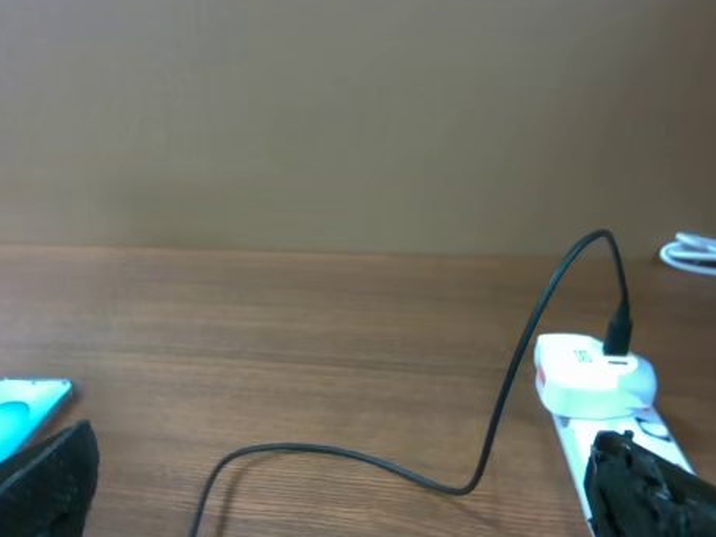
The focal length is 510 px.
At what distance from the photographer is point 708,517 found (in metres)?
0.066

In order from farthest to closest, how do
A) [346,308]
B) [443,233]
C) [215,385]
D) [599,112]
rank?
[443,233] > [599,112] > [346,308] > [215,385]

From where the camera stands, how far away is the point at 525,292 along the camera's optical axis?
0.546 metres

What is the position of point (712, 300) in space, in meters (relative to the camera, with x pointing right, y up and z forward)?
(0.364, -0.033, 0.530)

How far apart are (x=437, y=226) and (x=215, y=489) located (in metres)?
0.409

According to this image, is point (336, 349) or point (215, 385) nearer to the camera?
point (215, 385)

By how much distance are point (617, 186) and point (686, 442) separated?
329 millimetres

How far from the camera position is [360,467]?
33.2 cm

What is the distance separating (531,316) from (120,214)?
51.4cm

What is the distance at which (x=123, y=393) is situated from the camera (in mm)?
398

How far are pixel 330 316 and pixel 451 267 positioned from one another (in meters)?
0.175

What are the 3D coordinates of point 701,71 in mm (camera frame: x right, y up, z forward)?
(356, 205, 533)

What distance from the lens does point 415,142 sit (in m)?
0.585

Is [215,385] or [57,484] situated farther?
[215,385]

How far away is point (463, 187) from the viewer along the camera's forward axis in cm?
60.4

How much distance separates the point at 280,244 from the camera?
653 mm

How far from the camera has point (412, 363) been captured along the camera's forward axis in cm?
43.5

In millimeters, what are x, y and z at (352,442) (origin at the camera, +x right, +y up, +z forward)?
(-4, -119, 351)

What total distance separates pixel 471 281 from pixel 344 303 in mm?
148

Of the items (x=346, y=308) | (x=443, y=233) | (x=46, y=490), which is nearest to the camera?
(x=46, y=490)

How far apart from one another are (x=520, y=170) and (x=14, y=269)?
61.8 centimetres

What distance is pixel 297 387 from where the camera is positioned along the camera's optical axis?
15.98 inches

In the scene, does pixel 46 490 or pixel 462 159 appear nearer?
pixel 46 490
